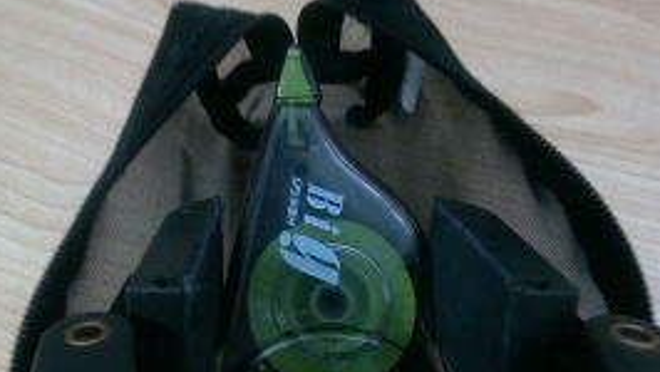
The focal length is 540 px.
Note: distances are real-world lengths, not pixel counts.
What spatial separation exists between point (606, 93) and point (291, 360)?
0.176m

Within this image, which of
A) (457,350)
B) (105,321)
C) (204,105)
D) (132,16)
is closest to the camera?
(105,321)

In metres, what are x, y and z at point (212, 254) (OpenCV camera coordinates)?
(-0.019, 0.011, 0.086)

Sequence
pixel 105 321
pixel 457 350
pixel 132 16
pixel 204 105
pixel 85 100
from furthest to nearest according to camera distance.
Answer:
pixel 132 16
pixel 85 100
pixel 204 105
pixel 457 350
pixel 105 321

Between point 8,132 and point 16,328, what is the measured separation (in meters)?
0.081

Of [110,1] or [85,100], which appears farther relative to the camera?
[110,1]

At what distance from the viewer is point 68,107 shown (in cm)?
20.5

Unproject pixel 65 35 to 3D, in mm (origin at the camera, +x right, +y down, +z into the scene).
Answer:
(-114, -65, 225)

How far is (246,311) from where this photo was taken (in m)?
0.082

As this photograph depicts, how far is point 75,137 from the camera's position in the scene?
0.649ft

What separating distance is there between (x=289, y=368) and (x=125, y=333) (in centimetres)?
2.6

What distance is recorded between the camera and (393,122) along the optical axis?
0.196 m

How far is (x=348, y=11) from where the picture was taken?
12.9cm

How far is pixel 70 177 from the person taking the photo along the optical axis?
0.189m

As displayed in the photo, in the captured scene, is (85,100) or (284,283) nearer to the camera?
(284,283)

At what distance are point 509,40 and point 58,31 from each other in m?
0.187

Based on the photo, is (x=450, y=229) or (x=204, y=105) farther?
(x=204, y=105)

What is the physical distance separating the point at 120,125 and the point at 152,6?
0.064 metres

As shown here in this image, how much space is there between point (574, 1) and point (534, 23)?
21 mm

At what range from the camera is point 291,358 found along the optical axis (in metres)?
0.079

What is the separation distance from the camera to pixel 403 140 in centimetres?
19.4

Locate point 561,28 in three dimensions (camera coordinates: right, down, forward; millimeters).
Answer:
(89, -61, 224)

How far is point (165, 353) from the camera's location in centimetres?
6.8
